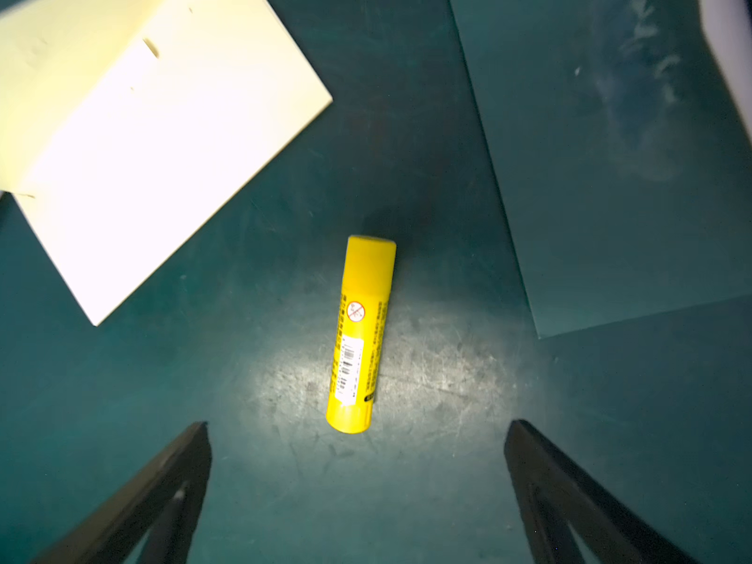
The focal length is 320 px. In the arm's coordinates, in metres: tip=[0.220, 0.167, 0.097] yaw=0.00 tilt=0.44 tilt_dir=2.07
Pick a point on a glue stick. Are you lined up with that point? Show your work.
Glue stick: at (369, 253)
Going straight down, the gripper lands at: (397, 343)
Error right in the picture: about -0.012 m
Error up in the picture: about 0.051 m
Picture right, in the arm's axes = (cos(yaw), sin(yaw)) = (cos(0.00), sin(0.00)) = (1.000, 0.000)
Picture up, in the arm's axes = (-sin(yaw), cos(yaw)) = (0.000, 1.000)
Move = error right * picture right + error up * picture up = -0.012 * (1.000, 0.000) + 0.051 * (0.000, 1.000) = (-0.012, 0.051) m
Goal = tip + move = (0.220, 0.167) + (-0.012, 0.051) = (0.208, 0.218) m
Length of the move = sqrt((-0.012)^2 + 0.051^2) = 0.052 m
Lined up (within 0.02 m)? 0.052 >= 0.02, so no
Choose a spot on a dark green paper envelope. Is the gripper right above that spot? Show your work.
Dark green paper envelope: at (651, 224)
Going straight down, the gripper lands at: (397, 343)
Error right in the picture: about 0.123 m
Error up in the picture: about 0.065 m
Picture right, in the arm's axes = (cos(yaw), sin(yaw)) = (cos(0.00), sin(0.00)) = (1.000, 0.000)
Picture up, in the arm's axes = (-sin(yaw), cos(yaw)) = (0.000, 1.000)
Move = error right * picture right + error up * picture up = 0.123 * (1.000, 0.000) + 0.065 * (0.000, 1.000) = (0.123, 0.065) m
Goal = tip + move = (0.220, 0.167) + (0.123, 0.065) = (0.343, 0.232) m
Length of the move = sqrt(0.123^2 + 0.065^2) = 0.139 m
Lined up (within 0.02 m)? 0.139 >= 0.02, so no
